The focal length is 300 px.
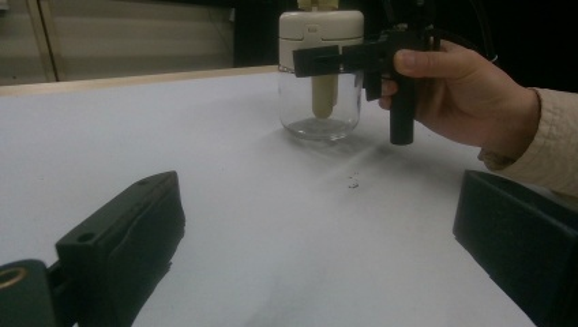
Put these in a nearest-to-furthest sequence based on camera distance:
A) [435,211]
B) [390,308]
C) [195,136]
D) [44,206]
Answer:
[390,308]
[44,206]
[435,211]
[195,136]

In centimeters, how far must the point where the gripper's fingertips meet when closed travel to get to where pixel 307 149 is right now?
19.6

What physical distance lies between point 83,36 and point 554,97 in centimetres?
161.9

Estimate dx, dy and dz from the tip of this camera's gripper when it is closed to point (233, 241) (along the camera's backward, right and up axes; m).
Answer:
(-0.071, -0.044, -0.041)

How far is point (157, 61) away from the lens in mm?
1581

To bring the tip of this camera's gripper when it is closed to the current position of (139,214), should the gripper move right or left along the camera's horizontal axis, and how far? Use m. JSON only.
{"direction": "left", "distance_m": 0.043}

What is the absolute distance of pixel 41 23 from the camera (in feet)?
3.841

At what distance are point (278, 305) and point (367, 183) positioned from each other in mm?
150

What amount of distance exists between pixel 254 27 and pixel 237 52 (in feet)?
0.687

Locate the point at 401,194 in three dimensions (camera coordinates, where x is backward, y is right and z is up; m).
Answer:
(-0.262, 0.099, -0.027)

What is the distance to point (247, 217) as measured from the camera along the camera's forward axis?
0.205m

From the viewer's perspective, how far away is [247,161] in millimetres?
268

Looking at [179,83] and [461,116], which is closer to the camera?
[461,116]

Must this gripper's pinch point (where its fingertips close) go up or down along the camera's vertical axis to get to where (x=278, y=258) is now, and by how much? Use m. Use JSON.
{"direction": "down", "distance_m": 0.050}

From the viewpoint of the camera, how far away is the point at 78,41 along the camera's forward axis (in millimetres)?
1284

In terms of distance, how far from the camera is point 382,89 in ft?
0.884

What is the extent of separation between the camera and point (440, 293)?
17.5 centimetres

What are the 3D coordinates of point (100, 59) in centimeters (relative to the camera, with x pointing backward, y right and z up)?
(-138.0, -88.9, 49.2)

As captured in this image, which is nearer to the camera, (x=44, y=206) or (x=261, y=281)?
(x=261, y=281)

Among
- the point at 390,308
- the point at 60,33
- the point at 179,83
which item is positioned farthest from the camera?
the point at 60,33

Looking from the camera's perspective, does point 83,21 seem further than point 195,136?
Yes

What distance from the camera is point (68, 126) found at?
10.64 inches

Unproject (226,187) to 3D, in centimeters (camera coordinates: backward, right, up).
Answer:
(-23.1, -4.8, -1.8)

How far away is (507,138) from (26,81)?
5.363ft

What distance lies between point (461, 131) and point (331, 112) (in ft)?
0.393

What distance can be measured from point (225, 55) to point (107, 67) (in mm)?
671

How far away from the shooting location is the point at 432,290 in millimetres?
176
